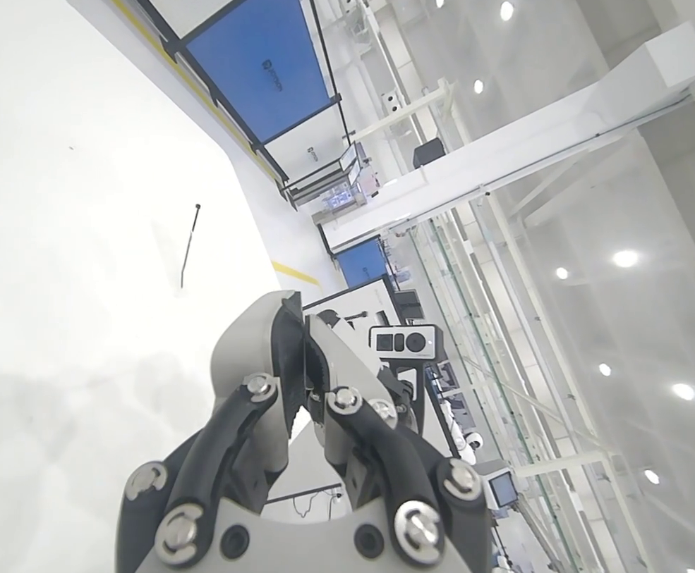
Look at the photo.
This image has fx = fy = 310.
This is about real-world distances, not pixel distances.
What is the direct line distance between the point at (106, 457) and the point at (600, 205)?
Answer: Best guess: 3.995 m.
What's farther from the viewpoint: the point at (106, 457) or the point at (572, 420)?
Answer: The point at (572, 420) is further.
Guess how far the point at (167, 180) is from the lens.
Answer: Looks like 0.374 m.
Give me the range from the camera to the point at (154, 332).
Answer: It's 0.263 m away.
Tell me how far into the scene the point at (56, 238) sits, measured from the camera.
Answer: Roughly 0.198 m from the viewpoint.
